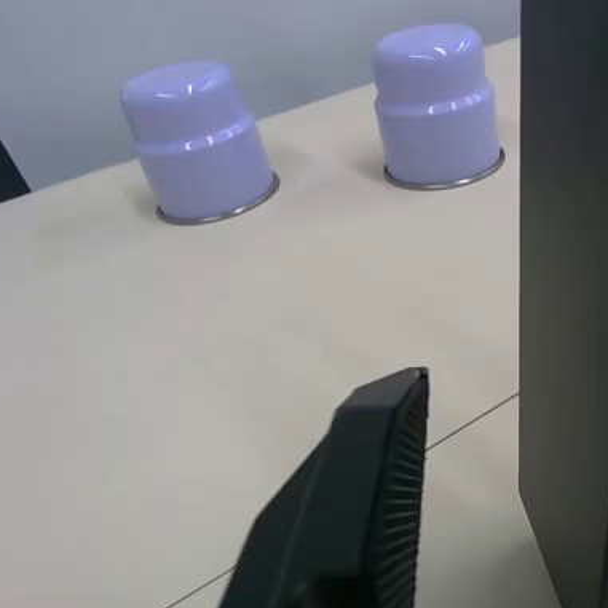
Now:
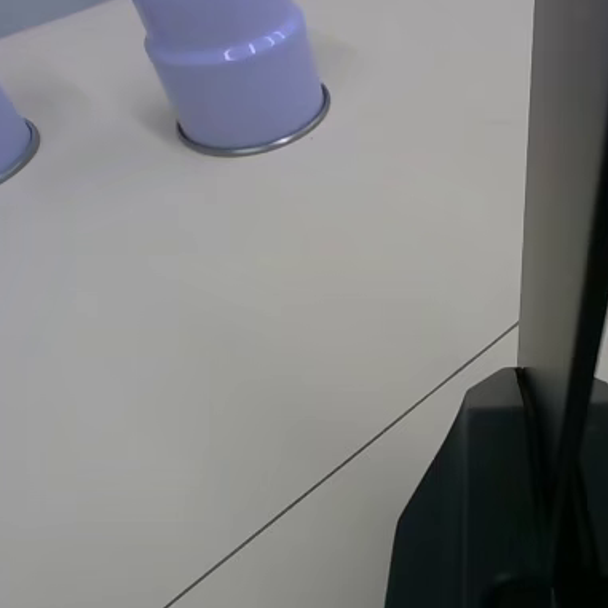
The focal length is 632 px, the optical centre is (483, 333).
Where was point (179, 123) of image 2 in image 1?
[386, 166]
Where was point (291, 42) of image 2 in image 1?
[482, 105]
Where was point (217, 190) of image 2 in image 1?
[416, 210]
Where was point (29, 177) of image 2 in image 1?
[271, 204]
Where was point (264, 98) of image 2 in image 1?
[456, 145]
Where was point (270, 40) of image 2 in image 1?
[468, 100]
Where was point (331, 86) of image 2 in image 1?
[507, 149]
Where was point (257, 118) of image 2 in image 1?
[448, 162]
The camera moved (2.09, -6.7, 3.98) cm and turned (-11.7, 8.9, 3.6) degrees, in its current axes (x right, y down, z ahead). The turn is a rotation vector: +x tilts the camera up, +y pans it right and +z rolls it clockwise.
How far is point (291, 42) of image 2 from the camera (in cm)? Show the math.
In image 1: (482, 105)
Lens distortion: small
With the camera's turn undone = (482, 105) rotated by (11.7, -8.9, -3.6) degrees = (357, -56)
Shift in y = -56 − 42 = -98 px
Pixels from centre = -56 − 333 = -389 px
Depth = (focal length × move down − pixels from centre × move ahead) / shift = (632 × (-6.7) − (-389) × 3.98) / (-98) = (-4234.4 − (-1548.22)) / (-98) = -2686.18 / (-98) = 27.4 cm
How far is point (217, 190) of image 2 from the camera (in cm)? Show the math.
In image 1: (416, 210)
Lens distortion: small
With the camera's turn undone = (416, 210) rotated by (11.7, -8.9, -3.6) degrees = (293, 70)
Shift in y = 70 − 190 = -120 px
Pixels from centre = 70 − 333 = -263 px
Depth = (focal length × move down − pixels from centre × move ahead) / shift = (632 × (-6.7) − (-263) × 3.98) / (-120) = (-4234.4 − (-1046.74)) / (-120) = -3187.66 / (-120) = 26.6 cm
